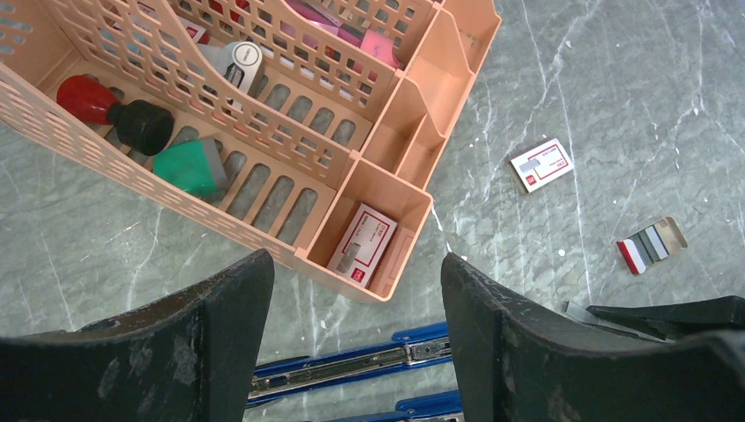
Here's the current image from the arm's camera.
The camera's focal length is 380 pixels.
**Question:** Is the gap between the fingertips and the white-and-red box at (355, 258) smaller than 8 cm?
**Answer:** no

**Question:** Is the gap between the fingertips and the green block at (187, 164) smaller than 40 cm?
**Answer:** yes

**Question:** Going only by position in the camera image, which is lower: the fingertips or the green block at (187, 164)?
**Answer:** the fingertips

